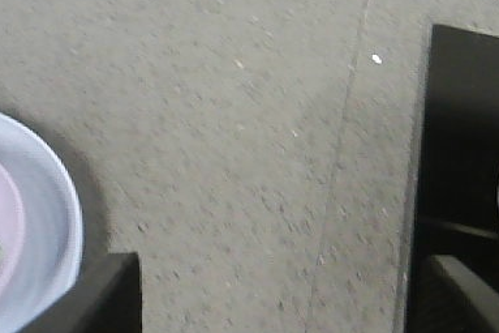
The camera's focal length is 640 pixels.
the depth at the bowl at (x=44, y=272) in centimeters? Leave out the unit.
39.5
The bowl at (x=44, y=272), left of the hand or right of it?
left
